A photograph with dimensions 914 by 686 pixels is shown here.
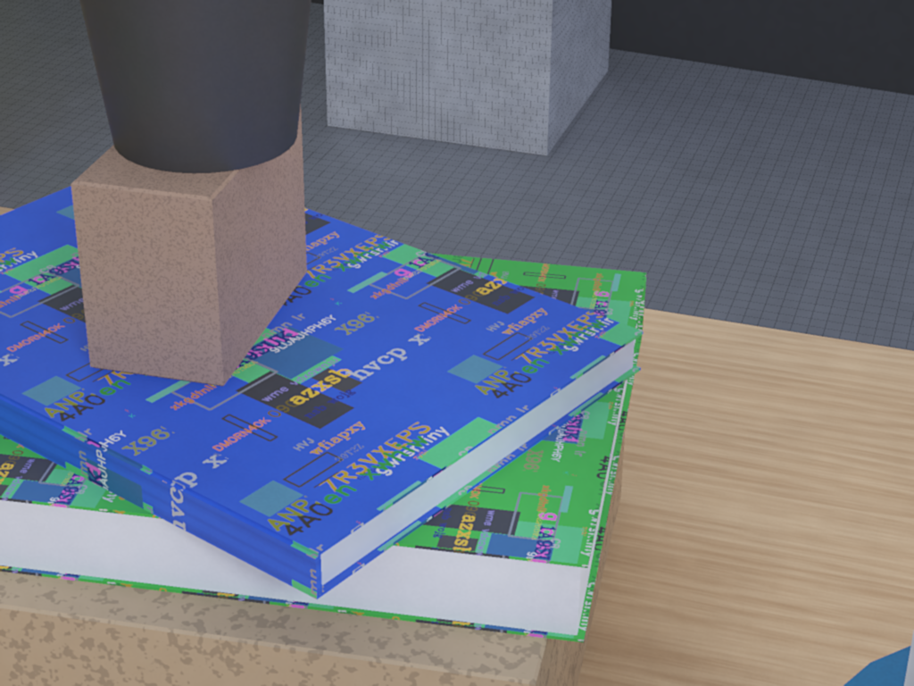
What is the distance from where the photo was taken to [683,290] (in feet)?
9.106

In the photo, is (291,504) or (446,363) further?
(446,363)

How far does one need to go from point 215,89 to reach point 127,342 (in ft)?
0.263

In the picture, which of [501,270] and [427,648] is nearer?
[427,648]

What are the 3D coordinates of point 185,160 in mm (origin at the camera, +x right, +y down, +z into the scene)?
(-75, -50, 491)

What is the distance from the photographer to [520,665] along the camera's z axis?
1.522ft

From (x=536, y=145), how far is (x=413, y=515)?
2781mm

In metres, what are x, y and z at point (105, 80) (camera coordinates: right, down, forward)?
(-0.097, -0.072, 0.490)

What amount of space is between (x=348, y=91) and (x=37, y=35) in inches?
33.80

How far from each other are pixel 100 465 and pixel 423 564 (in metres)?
0.093

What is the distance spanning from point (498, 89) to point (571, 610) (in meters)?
2.774

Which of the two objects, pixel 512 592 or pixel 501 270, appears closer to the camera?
pixel 512 592

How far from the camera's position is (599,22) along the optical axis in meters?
3.459

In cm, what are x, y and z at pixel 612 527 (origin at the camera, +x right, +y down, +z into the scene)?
(5.7, 6.7, 64.9)

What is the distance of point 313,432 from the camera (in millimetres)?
488

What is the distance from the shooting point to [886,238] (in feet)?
9.656

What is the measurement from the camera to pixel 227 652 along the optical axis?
0.475 m

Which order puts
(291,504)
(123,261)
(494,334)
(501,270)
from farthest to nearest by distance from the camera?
(501,270), (494,334), (123,261), (291,504)

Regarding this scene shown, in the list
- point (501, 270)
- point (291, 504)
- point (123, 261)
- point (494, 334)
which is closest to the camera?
point (291, 504)

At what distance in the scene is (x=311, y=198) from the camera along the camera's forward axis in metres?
3.062

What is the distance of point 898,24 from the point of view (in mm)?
3458

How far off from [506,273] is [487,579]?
0.159m

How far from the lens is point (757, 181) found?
3.140 metres
